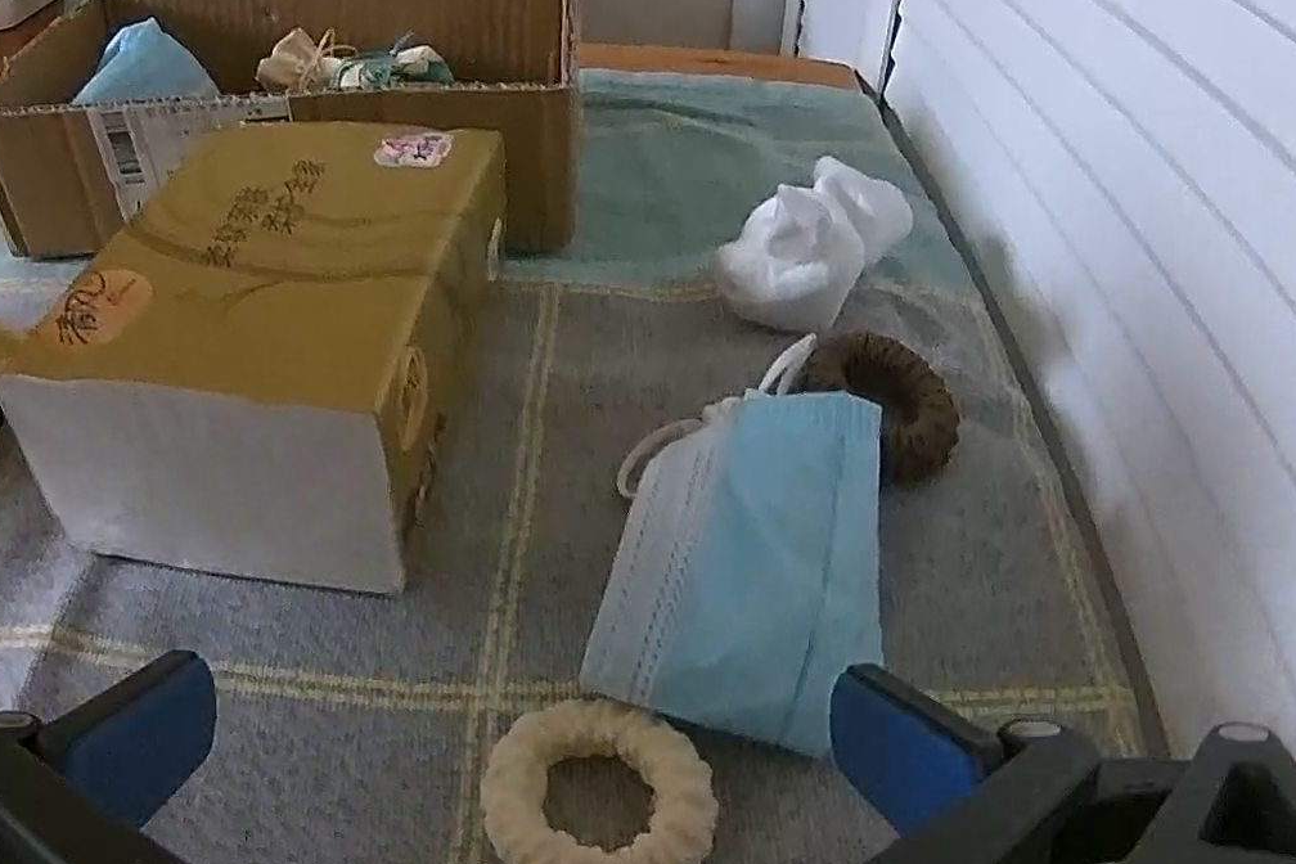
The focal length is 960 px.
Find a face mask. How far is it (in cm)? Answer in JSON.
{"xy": [741, 598], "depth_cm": 18.2}
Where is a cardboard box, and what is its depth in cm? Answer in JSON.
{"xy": [62, 169], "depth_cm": 30.9}
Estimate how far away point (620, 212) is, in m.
0.352
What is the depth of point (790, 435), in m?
0.207
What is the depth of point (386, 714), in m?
0.201
